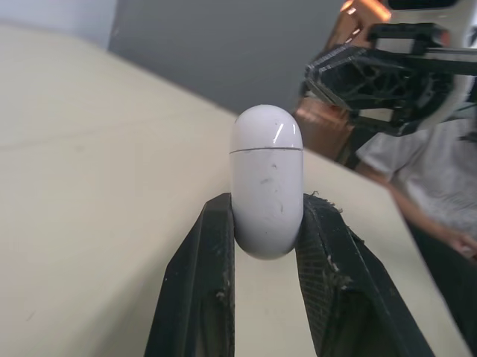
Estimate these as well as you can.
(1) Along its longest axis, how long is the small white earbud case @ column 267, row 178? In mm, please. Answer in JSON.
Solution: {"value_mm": 42}
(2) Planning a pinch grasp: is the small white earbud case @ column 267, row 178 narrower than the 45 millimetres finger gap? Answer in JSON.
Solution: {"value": true}
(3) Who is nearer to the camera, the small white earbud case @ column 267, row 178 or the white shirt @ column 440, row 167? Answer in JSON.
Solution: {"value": "small white earbud case"}
